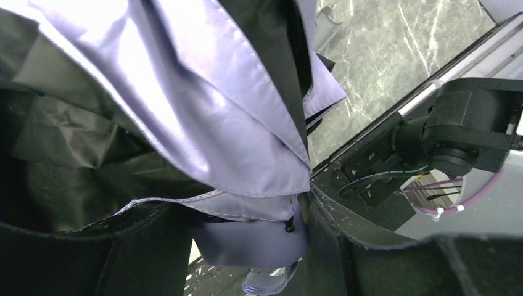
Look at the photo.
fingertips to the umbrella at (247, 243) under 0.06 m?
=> yes
